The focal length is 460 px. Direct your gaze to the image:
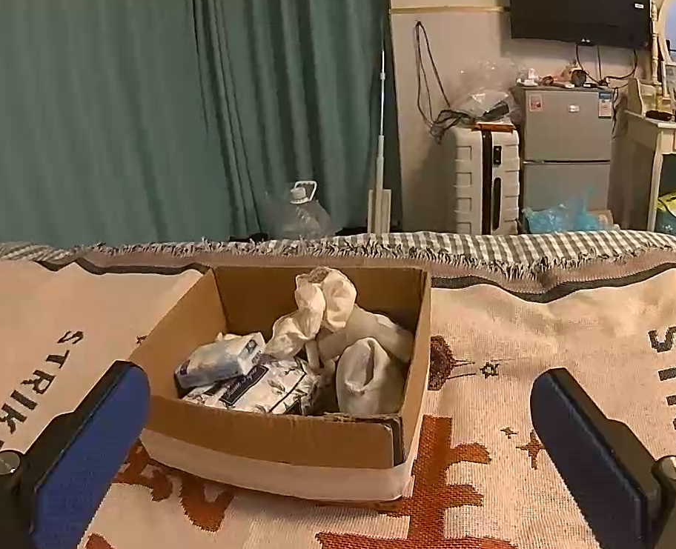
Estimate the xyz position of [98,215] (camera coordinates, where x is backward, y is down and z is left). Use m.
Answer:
(-1.388, -0.186, 0.809)

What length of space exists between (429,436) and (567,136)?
1.632 metres

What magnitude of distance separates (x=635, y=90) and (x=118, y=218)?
226.8 cm

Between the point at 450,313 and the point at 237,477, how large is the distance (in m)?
0.304

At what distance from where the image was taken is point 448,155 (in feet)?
6.135

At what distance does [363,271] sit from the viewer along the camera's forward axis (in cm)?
42.8

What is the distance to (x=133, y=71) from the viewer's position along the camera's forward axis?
1490 millimetres

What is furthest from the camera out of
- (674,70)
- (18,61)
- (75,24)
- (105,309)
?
(674,70)

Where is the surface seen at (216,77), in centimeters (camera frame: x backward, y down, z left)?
(-208.2, -97.7, 61.3)

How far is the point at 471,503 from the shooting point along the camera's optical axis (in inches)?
11.93

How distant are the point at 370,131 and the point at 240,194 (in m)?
0.766

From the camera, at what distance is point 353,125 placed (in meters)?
2.186

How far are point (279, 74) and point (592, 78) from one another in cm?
150.2

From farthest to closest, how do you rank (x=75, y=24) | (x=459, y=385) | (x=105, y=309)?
(x=75, y=24) > (x=105, y=309) > (x=459, y=385)

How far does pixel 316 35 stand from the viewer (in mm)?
1977

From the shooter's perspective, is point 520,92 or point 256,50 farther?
point 256,50

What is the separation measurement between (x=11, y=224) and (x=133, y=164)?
61.2 centimetres

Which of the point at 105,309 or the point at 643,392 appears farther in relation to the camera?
the point at 105,309

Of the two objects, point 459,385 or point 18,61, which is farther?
point 18,61

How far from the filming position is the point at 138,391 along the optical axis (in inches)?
4.08

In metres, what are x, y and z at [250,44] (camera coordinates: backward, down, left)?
(-2.051, -1.139, 0.441)

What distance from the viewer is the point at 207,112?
213.4 cm

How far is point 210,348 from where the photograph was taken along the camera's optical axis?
0.394m
